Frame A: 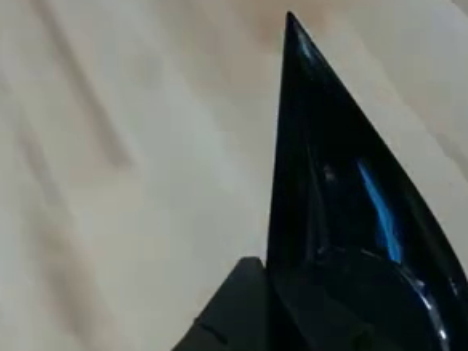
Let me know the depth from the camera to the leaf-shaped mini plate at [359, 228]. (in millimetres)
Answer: 122 millimetres
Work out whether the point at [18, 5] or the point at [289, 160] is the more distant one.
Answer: the point at [18, 5]
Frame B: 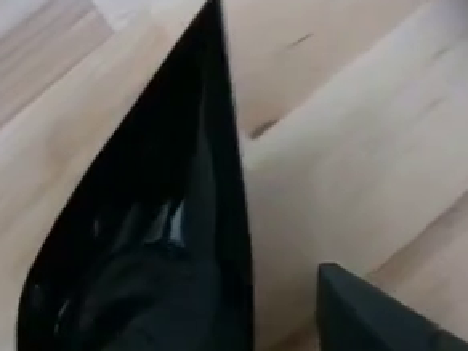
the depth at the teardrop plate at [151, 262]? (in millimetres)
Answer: 101 millimetres
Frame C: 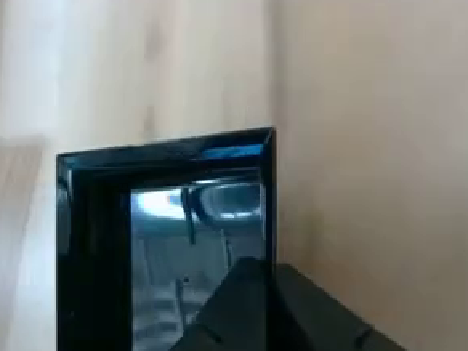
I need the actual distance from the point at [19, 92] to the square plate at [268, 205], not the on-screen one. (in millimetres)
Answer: 116 millimetres
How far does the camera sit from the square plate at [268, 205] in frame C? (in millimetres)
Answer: 108 millimetres
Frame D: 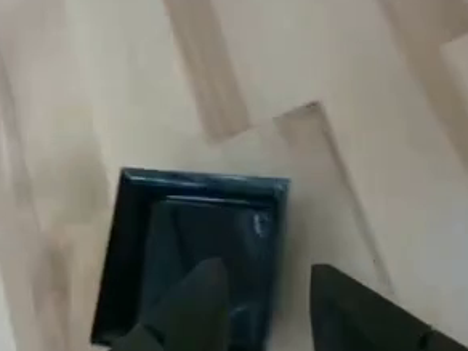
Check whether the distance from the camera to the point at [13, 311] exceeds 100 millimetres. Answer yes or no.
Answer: yes
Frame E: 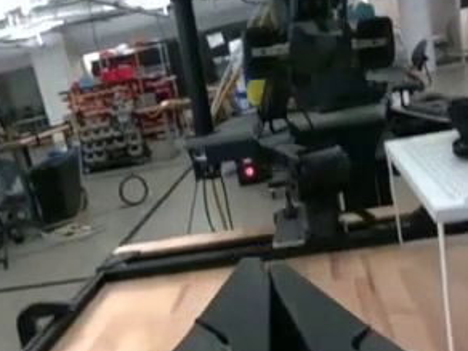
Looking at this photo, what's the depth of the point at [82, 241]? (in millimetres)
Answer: 3290 millimetres
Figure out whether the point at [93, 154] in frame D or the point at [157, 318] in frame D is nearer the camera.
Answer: the point at [157, 318] in frame D
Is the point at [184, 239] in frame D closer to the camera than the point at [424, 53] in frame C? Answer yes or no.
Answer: no
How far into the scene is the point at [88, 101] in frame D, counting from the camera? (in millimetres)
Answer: 219 millimetres
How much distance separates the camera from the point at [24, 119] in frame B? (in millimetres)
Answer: 126 millimetres
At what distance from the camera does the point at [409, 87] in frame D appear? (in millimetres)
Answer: 176 millimetres
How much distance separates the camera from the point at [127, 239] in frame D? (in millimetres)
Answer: 182 millimetres
